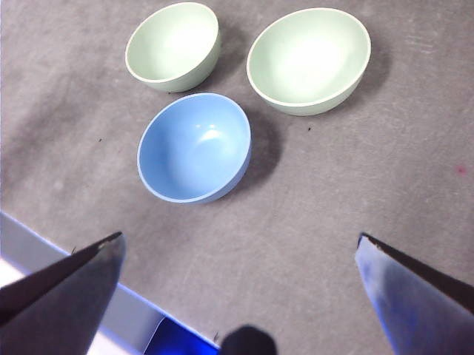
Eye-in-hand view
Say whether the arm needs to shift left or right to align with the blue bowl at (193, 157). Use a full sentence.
Relative to my fingers, the blue bowl is on my left.
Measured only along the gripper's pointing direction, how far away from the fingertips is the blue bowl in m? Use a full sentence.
Along the gripper's pointing direction, the blue bowl lies ahead of the fingertips by 0.289 m.
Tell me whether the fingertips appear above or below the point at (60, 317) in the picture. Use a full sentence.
The fingertips appear above the point at (60, 317) in the picture.
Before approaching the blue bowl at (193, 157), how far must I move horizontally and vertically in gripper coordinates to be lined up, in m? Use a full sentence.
To line the gripper up with the blue bowl at (193, 157) in its own frame, it should move 0.062 m left and 0.058 m down.
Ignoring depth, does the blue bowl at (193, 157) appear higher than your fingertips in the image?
Yes.
